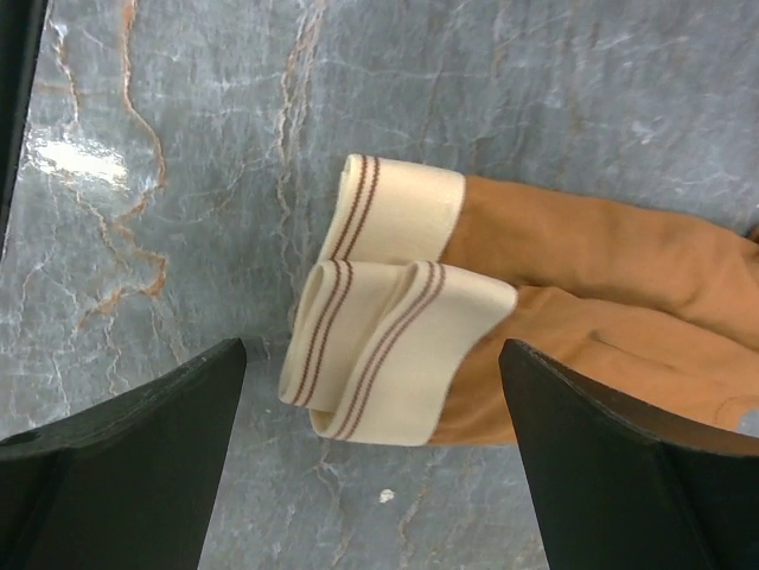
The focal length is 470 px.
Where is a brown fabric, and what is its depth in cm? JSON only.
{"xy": [520, 234], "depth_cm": 14.5}
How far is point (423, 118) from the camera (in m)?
0.14
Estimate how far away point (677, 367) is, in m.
0.19
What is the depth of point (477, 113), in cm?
14.6
